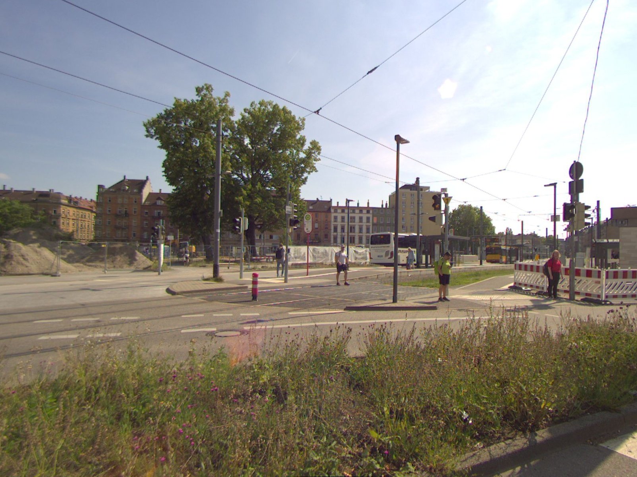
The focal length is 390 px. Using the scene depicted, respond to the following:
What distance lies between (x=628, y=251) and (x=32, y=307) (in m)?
24.9

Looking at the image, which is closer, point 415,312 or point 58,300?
point 415,312

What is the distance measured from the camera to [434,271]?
12455 mm

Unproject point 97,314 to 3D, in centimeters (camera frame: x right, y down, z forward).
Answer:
(-492, 162, 894)

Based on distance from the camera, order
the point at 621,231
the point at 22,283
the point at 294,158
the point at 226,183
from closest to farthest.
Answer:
the point at 22,283 < the point at 621,231 < the point at 226,183 < the point at 294,158

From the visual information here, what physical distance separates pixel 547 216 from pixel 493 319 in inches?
514

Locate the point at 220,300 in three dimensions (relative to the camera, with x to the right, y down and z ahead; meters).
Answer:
(-2.79, 1.70, 11.32)

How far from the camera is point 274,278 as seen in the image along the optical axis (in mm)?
18938

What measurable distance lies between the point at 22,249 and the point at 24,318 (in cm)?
2444

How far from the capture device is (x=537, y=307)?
10.3 m

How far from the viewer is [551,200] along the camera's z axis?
18448mm

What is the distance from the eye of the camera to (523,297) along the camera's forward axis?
1257 cm

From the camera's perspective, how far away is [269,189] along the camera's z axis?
47197 millimetres

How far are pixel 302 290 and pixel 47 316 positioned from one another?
751cm

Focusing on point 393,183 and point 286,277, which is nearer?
point 393,183

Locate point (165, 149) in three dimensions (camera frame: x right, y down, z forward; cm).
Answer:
(-1841, -1031, 4790)

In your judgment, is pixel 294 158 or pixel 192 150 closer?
pixel 192 150

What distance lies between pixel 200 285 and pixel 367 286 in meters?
6.54

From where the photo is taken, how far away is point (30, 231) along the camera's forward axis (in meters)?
37.0

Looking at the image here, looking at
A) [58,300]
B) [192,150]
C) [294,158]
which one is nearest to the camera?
[58,300]

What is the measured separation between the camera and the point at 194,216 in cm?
4770

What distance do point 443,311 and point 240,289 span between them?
7.39 meters

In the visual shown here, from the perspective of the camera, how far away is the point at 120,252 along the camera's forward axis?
3657 centimetres
